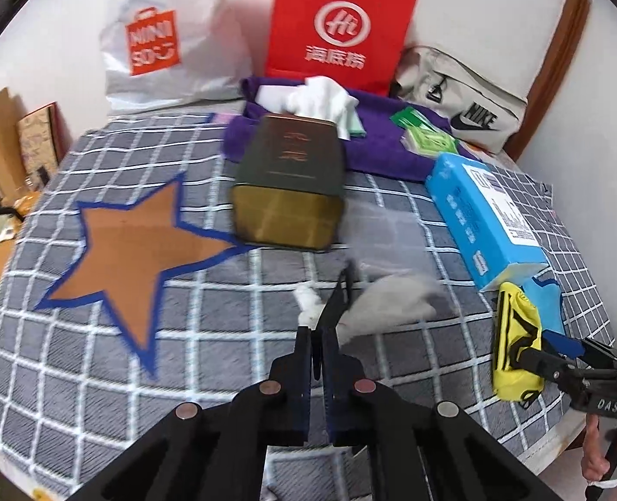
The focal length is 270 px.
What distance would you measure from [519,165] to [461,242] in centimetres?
66.8

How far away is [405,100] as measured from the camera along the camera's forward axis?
0.453 meters

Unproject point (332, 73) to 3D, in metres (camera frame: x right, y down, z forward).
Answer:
(0.039, -0.308, 0.389)

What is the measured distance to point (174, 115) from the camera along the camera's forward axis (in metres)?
0.324

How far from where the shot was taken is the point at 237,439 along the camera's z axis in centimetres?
5.2

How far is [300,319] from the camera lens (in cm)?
18.0

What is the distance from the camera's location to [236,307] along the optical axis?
17.8 centimetres

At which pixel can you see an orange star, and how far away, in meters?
[132, 252], 0.187 meters

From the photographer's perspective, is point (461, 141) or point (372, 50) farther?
point (461, 141)

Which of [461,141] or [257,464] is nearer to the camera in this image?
[257,464]

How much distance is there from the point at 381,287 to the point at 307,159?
0.378 feet

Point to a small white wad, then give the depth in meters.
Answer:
(308, 302), 0.188 meters

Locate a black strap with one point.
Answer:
(340, 291)

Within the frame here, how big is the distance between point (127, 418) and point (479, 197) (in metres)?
0.350

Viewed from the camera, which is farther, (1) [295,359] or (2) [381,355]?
(2) [381,355]

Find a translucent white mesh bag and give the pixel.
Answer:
(388, 300)

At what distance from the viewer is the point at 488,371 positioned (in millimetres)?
175

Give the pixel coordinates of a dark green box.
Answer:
(293, 191)

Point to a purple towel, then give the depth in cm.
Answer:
(375,148), 28.0 cm

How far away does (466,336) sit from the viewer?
0.627 ft

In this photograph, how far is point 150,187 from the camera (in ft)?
0.767

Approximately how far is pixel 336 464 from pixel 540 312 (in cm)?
28.5

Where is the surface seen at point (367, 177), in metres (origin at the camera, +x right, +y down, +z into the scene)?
(0.068, -0.086, 0.298)
